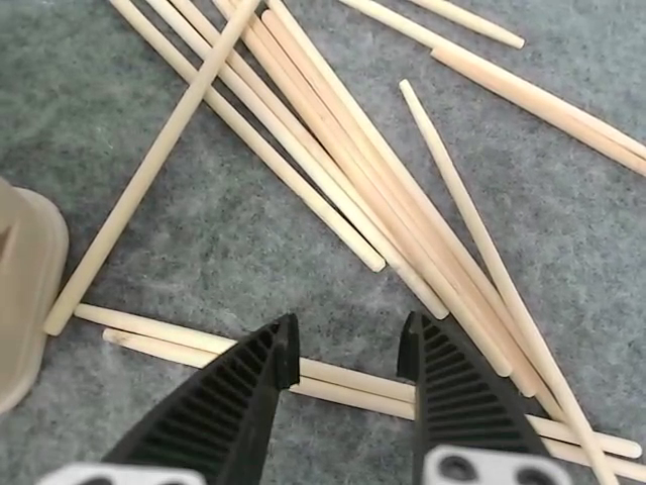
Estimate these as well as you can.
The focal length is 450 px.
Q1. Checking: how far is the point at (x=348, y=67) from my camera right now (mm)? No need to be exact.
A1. 189 mm

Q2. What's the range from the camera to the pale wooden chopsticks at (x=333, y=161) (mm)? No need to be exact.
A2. 172 mm

